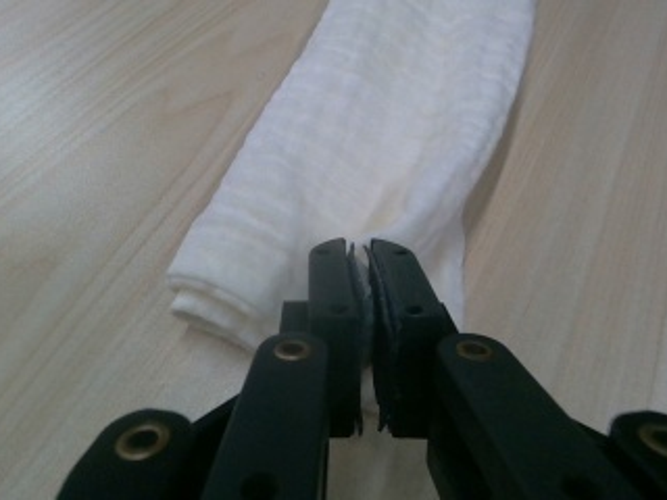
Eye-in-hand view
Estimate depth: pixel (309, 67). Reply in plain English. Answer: Approximately 16.0 centimetres.
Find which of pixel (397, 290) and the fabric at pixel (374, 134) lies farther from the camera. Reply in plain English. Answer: The fabric at pixel (374, 134), I'd say.
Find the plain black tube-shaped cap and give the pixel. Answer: I can't find the plain black tube-shaped cap in this picture.
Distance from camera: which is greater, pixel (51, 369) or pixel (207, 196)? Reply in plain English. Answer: pixel (207, 196)
